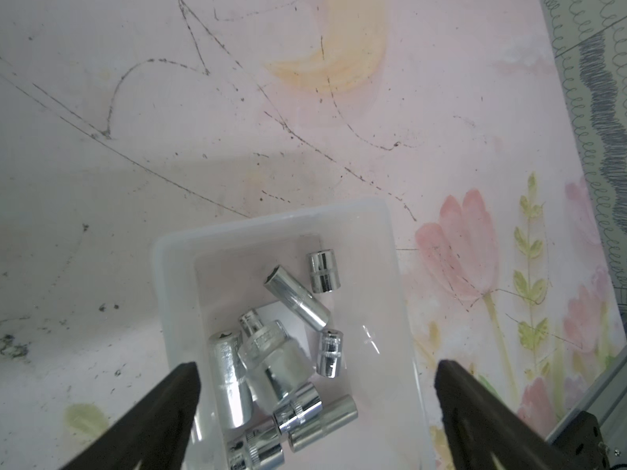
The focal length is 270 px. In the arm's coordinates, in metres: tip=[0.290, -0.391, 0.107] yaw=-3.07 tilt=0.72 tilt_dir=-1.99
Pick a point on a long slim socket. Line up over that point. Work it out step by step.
Long slim socket: pixel (281, 283)
Where the gripper would land: (271, 333)
Error right in the image ≈ 0.007 m
Error up in the image ≈ 0.028 m
Image right, in the arm's axes = (cos(yaw), sin(yaw)) = (cos(-3.07), sin(-3.07)) = (-0.997, -0.072)
Image up, in the arm's axes = (-sin(yaw), cos(yaw)) = (0.072, -0.997)
Move = error right · image right + error up · image up = 0.007 · (-0.997, -0.072) + 0.028 · (0.072, -0.997) = (-0.005, -0.028) m
Target = tip + move = (0.290, -0.391) + (-0.005, -0.028) = (0.285, -0.419) m
Distance to move = √((-0.005)² + (-0.028)²) = 0.028 m
Already lined up (within 0.02 m)? 0.028 ≥ 0.02, so no
